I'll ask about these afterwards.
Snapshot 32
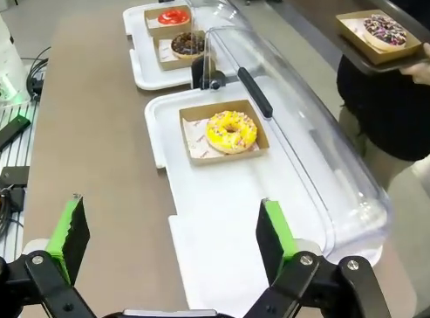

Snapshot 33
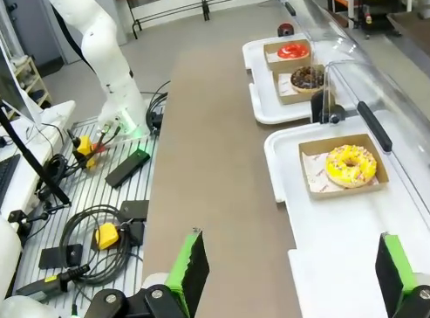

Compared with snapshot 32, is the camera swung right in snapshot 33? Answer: No.
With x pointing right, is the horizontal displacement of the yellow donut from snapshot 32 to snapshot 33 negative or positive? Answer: Positive.
